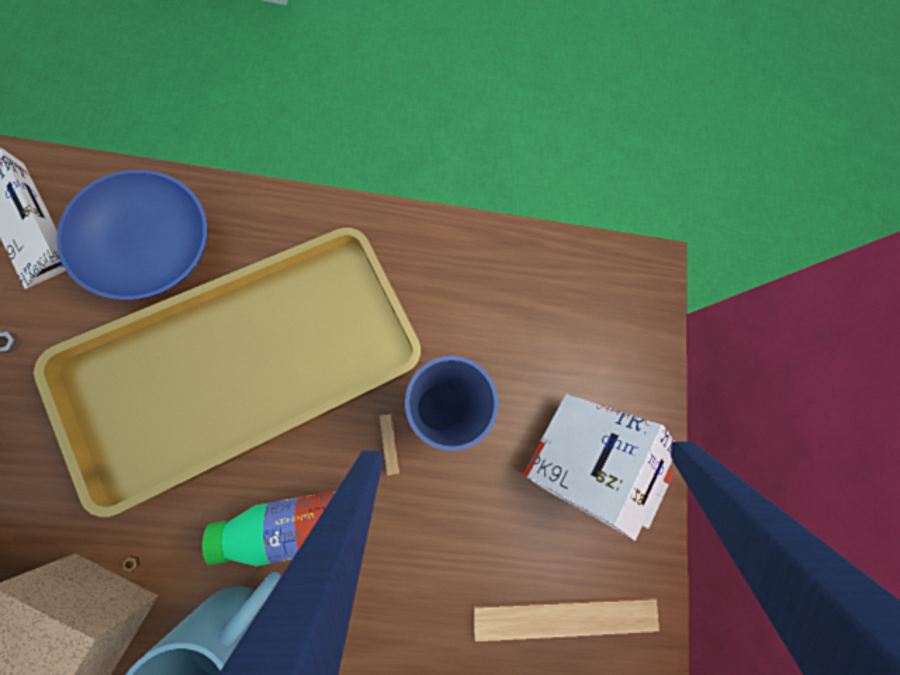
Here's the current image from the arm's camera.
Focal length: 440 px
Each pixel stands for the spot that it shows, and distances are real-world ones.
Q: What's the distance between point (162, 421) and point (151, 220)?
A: 7.3 inches
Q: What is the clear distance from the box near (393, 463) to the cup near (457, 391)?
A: 0.8 inches
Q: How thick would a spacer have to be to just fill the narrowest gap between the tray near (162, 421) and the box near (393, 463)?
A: 0.9 inches
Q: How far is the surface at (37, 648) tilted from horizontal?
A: 0°
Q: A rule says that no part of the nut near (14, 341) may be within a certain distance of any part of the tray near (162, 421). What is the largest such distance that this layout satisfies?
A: 1.5 inches
